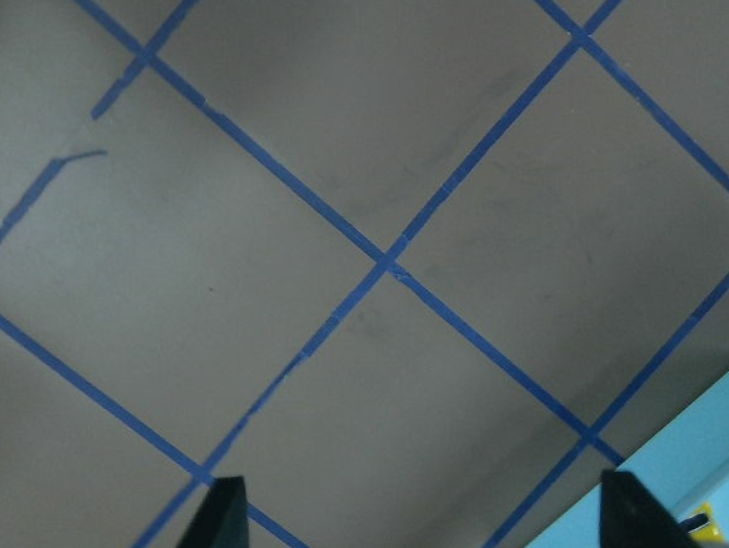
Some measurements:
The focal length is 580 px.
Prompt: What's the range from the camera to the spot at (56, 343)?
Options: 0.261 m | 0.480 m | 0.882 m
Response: 0.480 m

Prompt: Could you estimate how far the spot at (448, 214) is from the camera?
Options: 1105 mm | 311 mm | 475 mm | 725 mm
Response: 475 mm

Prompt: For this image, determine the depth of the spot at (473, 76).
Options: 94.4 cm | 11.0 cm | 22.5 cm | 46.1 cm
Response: 46.1 cm

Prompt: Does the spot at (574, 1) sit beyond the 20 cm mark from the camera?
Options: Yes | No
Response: Yes

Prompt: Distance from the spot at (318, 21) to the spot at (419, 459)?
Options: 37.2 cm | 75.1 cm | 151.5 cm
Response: 37.2 cm

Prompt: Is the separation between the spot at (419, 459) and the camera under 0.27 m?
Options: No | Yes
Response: No

